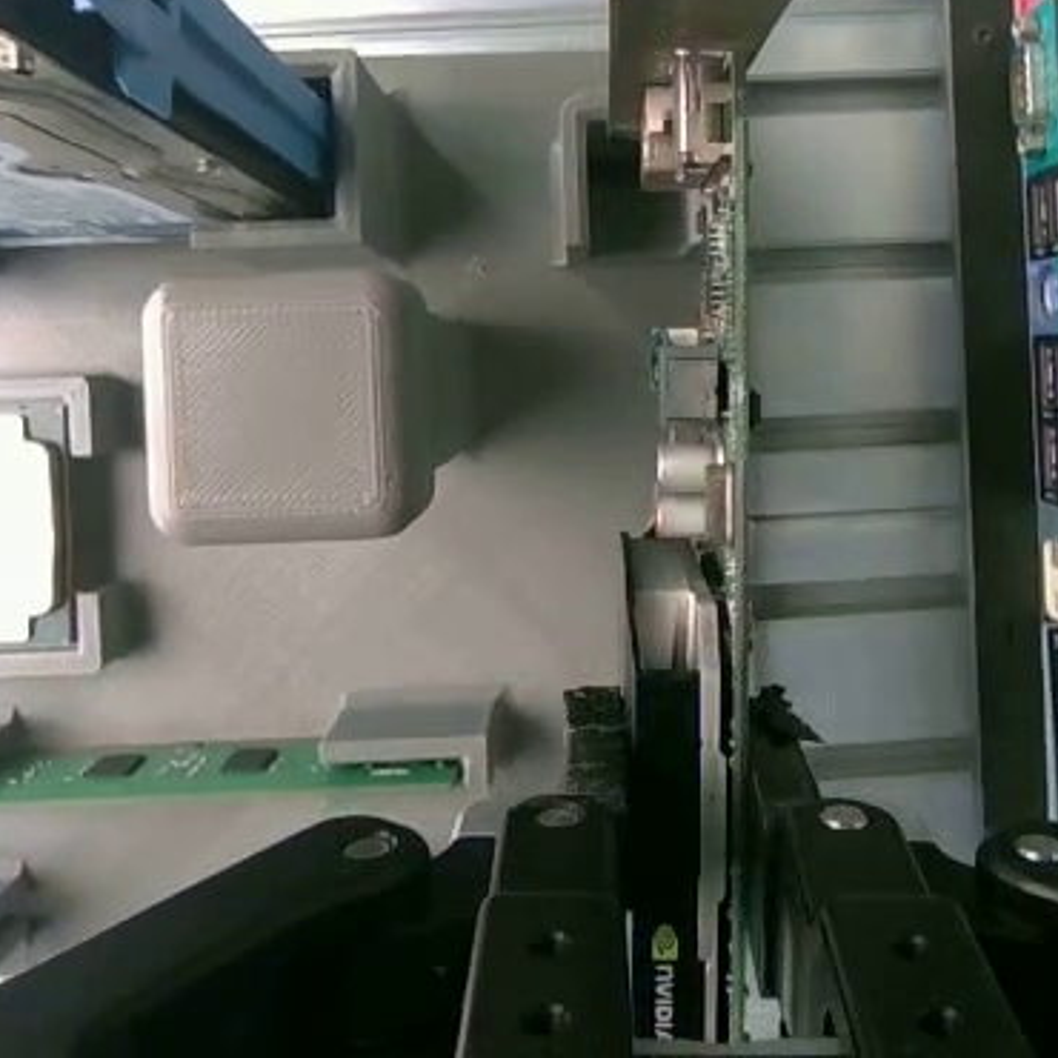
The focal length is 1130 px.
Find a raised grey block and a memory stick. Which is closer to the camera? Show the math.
Raised grey block: at (284, 410), depth ≈ 11.9 cm
Memory stick: at (121, 773), depth ≈ 24.2 cm
Compare the depths: 11.9 < 24.2
Answer: raised grey block
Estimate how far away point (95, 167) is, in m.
0.166
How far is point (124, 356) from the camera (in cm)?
25.5
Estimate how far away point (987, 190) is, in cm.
25.2
